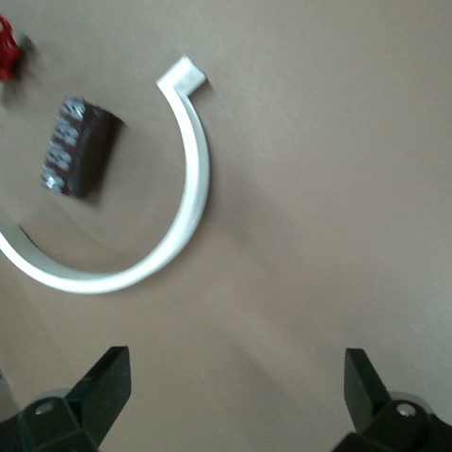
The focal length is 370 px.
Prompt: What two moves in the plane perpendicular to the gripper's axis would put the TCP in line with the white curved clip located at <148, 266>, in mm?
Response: left 61 millimetres, then up 32 millimetres

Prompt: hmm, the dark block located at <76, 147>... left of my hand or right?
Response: left

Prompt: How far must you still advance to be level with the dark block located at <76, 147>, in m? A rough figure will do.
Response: 0.07 metres

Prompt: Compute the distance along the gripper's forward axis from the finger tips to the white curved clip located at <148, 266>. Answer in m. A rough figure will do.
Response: 0.07 metres

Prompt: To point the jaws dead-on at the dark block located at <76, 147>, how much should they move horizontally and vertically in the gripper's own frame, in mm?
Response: left 106 millimetres, then up 108 millimetres

